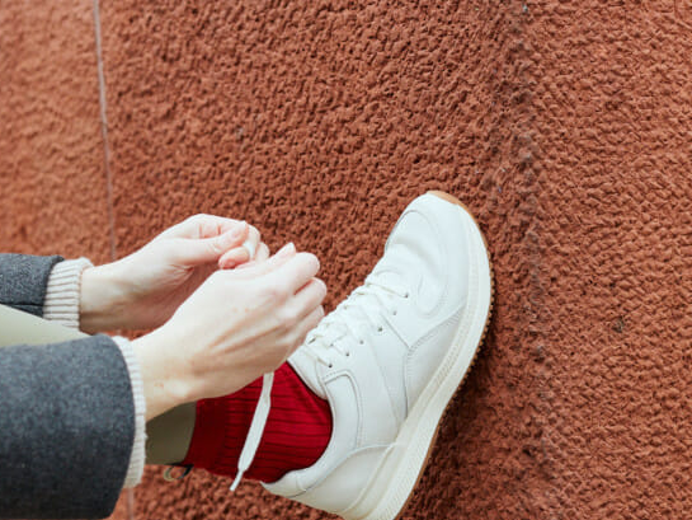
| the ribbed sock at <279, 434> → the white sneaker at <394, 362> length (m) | 0.12 |
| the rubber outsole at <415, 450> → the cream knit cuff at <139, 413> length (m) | 0.33 |
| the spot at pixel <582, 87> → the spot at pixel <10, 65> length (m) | 0.85 |
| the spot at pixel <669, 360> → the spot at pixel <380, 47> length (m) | 0.35 |
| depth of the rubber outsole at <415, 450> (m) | 1.26 |
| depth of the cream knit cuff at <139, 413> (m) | 1.00 |
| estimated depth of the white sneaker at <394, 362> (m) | 1.25 |
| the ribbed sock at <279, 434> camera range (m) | 1.20 |
